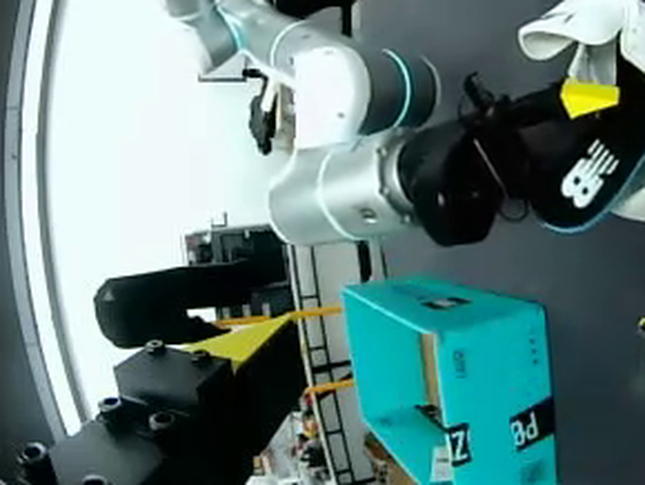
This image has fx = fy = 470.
[request] Depth reading at the spot at [497, 63]?
A. 56 cm
B. 39 cm
C. 79 cm
D. 112 cm
[reply] A. 56 cm
[request] Give me the depth of the teal box located at [454, 392].
A. 74 cm
B. 51 cm
[reply] B. 51 cm
[request] Is the spot at [152, 139] or the spot at [548, 74] the nearer one?
A. the spot at [152, 139]
B. the spot at [548, 74]
[reply] B. the spot at [548, 74]
[request] Which has the lower depth value, the spot at [110, 127] or the spot at [477, 308]?
A. the spot at [110, 127]
B. the spot at [477, 308]
[reply] B. the spot at [477, 308]
